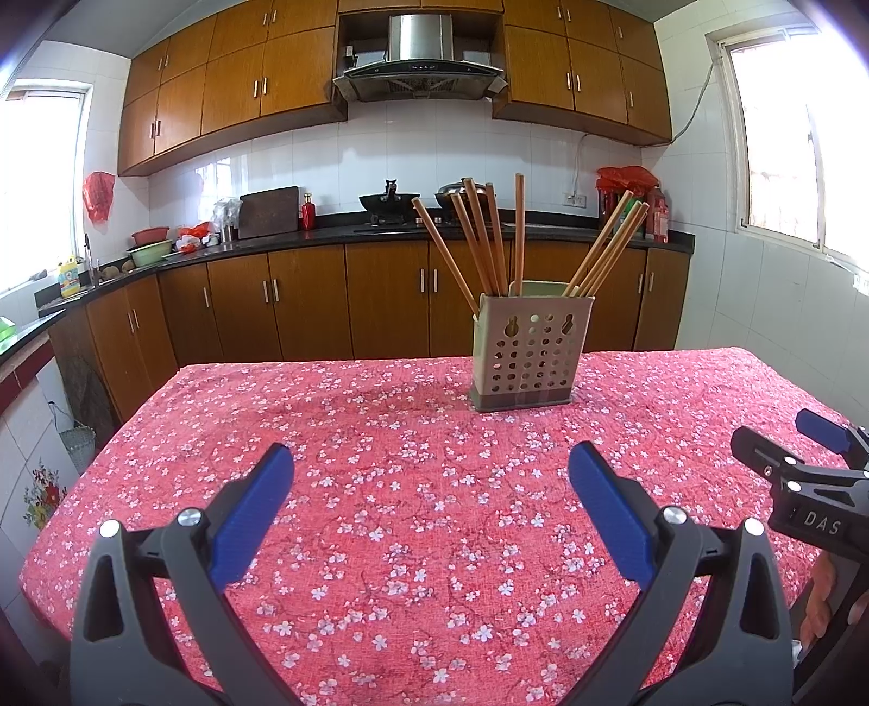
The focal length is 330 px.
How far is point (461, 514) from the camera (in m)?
0.247
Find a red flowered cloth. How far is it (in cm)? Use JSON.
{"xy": [433, 557], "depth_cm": 20.9}
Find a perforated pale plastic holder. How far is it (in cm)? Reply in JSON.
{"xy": [529, 339], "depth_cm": 35.5}
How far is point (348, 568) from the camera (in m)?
0.197
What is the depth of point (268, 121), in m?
1.328
